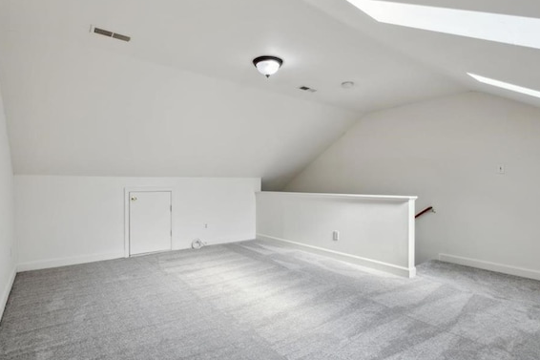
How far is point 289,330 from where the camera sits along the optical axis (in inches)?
92.0

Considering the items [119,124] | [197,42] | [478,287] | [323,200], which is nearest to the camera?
[197,42]

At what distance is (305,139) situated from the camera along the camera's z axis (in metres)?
5.57

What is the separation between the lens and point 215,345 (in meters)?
2.15

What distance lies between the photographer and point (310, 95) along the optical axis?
437 centimetres

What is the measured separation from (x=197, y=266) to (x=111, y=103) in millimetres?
2377

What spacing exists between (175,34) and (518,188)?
170 inches

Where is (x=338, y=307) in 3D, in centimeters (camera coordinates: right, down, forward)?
(65, 122, 275)

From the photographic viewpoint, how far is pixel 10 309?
2785 mm

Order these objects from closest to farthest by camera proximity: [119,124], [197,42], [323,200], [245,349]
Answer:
[245,349], [197,42], [119,124], [323,200]

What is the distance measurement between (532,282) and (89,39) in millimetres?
5412

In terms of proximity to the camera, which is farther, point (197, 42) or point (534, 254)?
point (534, 254)

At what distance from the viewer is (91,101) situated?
3.40m

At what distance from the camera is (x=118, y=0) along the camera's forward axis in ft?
7.02

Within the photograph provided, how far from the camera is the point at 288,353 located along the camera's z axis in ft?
6.61

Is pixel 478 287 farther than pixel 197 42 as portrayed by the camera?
Yes

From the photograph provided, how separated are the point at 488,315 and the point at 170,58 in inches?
154

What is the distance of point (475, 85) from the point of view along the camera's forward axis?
11.4 ft

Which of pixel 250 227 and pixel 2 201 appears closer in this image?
pixel 2 201

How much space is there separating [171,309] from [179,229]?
2.66 metres

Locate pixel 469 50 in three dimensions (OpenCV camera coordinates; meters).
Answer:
(1.35, -0.87, 1.97)

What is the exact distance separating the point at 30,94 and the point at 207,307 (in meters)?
2.83

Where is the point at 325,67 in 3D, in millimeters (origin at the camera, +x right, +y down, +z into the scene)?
(624, -1248, 3290)
